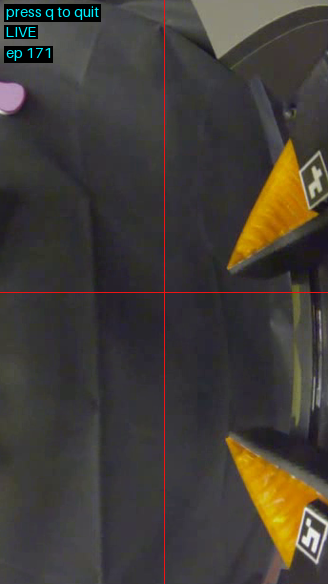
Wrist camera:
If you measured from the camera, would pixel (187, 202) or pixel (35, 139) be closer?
pixel (35, 139)
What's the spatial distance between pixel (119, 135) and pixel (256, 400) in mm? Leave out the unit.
614
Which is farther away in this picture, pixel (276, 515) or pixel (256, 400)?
pixel (256, 400)
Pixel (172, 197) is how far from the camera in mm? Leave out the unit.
569
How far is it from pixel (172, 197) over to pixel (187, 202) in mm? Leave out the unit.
44
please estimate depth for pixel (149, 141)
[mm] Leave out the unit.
574
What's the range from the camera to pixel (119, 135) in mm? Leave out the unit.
521
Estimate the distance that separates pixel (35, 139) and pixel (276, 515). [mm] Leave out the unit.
520
